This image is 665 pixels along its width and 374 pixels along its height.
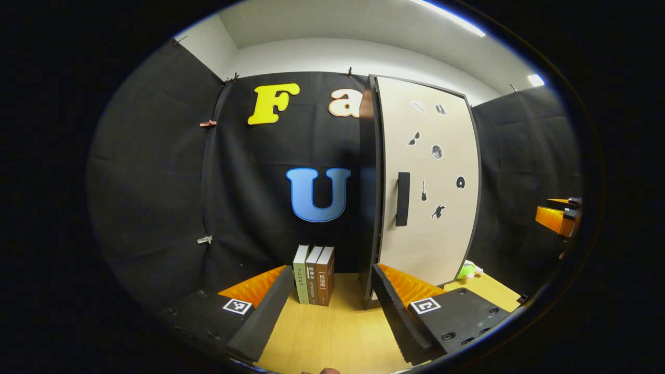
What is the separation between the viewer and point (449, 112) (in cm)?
40.3

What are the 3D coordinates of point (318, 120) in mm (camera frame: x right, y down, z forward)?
(-71, -422, 833)

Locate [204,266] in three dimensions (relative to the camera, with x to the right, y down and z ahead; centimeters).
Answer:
(-63.9, 44.7, 56.1)

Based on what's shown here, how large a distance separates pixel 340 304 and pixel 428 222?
0.511 m

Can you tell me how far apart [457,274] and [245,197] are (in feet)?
3.374

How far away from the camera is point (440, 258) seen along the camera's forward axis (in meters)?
0.427

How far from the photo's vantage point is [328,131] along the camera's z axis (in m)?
0.840

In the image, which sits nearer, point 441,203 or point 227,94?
point 441,203

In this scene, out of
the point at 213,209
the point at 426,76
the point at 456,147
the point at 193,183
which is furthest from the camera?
the point at 426,76

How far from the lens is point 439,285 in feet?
1.413

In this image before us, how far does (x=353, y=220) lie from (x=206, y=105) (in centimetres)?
111.7

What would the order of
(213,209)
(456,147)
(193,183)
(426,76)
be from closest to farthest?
(456,147), (193,183), (213,209), (426,76)

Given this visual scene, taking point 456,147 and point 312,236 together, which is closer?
point 456,147

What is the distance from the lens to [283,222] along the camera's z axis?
842 mm

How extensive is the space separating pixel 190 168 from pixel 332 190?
2.419 feet

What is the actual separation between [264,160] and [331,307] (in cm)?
85.1

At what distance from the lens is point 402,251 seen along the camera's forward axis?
17.00 inches

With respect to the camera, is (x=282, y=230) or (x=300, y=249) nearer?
(x=300, y=249)

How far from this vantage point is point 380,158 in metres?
0.426

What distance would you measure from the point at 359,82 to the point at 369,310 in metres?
1.354

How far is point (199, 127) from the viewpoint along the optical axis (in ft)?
1.955

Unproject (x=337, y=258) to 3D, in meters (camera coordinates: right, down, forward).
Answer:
(0.035, 0.456, 0.870)

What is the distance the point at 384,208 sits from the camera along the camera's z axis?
425 millimetres
